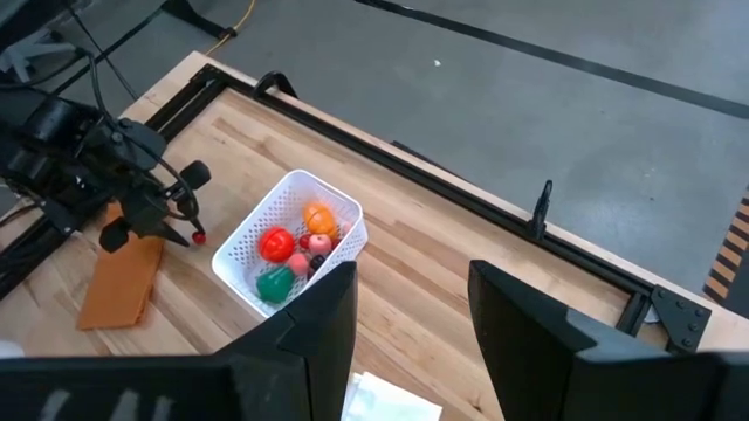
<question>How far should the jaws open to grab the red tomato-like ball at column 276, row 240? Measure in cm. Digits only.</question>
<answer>5</answer>
